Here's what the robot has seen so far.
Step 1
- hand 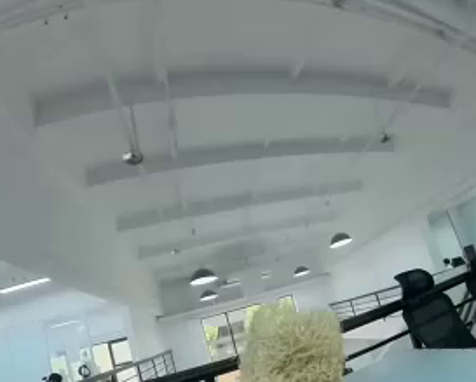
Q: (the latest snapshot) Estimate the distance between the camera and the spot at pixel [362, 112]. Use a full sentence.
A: The spot at pixel [362, 112] has a depth from the camera of 4.09 m.
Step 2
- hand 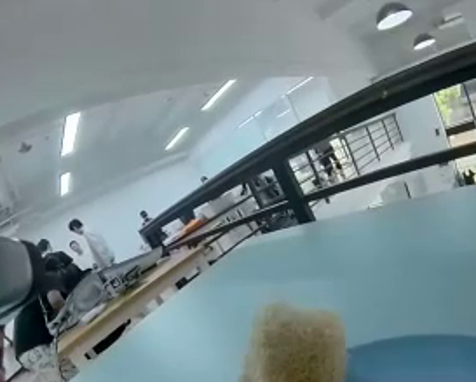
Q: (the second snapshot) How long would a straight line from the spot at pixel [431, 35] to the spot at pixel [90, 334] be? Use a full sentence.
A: The Euclidean distance from the spot at pixel [431, 35] to the spot at pixel [90, 334] measures 7.38 m.
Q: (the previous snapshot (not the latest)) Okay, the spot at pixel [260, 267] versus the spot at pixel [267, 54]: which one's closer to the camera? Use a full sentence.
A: Between the spot at pixel [260, 267] and the spot at pixel [267, 54], the one closer to the camera is the spot at pixel [267, 54].
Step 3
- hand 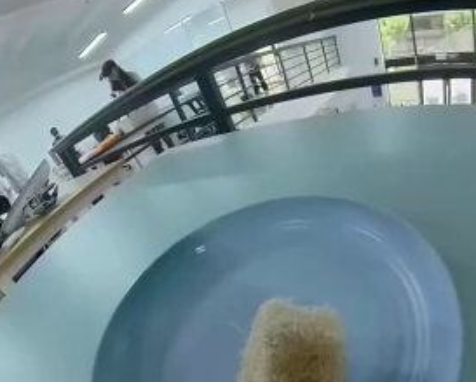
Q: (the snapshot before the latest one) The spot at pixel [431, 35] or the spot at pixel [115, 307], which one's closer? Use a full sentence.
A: Between the spot at pixel [115, 307] and the spot at pixel [431, 35], the one closer to the camera is the spot at pixel [115, 307].
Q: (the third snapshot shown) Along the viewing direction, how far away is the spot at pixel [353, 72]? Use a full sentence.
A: The estimated depth of the spot at pixel [353, 72] from the camera is 7.04 m.
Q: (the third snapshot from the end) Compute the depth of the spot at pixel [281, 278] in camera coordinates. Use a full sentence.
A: The range from the camera to the spot at pixel [281, 278] is 7.29 m.
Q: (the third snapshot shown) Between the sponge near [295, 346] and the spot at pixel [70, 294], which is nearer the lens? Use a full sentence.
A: Out of the spot at pixel [70, 294] and the sponge near [295, 346], closest to the camera is the sponge near [295, 346].
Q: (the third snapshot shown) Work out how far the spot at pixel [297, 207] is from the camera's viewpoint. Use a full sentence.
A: The camera depth at the spot at pixel [297, 207] is 0.23 m.
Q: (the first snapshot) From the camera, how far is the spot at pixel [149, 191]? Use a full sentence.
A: From the look of it, the spot at pixel [149, 191] is 4.70 m from the camera.
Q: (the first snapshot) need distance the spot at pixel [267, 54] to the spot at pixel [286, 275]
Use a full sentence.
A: The distance separating the spot at pixel [267, 54] and the spot at pixel [286, 275] is roughly 6.11 m.
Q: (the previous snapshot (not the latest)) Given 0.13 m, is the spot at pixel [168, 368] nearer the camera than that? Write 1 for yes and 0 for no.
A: 0
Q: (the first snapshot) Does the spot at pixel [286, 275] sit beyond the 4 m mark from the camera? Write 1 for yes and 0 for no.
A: 1
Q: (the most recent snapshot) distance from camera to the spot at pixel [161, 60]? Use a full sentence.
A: The photo places the spot at pixel [161, 60] at a depth of 6.13 m.
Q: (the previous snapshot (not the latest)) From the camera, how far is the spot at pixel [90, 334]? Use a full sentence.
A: The estimated depth of the spot at pixel [90, 334] from the camera is 0.87 m.
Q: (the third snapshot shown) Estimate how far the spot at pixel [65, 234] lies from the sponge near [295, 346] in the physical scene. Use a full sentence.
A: The distance from the sponge near [295, 346] to the spot at pixel [65, 234] is 0.72 m.
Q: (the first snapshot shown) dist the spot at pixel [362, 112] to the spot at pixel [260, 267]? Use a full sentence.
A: The actual distance between the spot at pixel [362, 112] and the spot at pixel [260, 267] is close to 5.04 m.
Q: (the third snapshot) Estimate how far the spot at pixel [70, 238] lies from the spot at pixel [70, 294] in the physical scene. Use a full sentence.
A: Between the spot at pixel [70, 294] and the spot at pixel [70, 238], the distance is 0.29 m.
